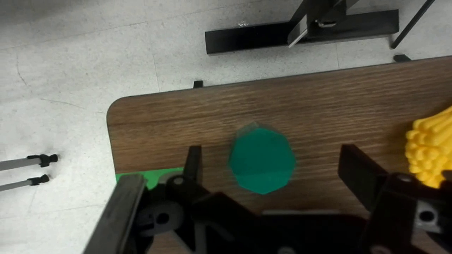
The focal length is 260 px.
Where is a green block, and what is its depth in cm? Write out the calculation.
Location: (262, 160)
Opposite edges: (231, 148), (292, 173)
Apparent span = √((292 - 231)² + (173 - 148)²) = 66 px
True span ≈ 3.7 cm
Distance = focal length × true span / apparent span = 260 × 3.7 / 66 = 14.6 cm
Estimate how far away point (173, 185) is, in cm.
11.2
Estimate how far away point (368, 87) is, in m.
0.19
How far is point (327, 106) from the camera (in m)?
0.19
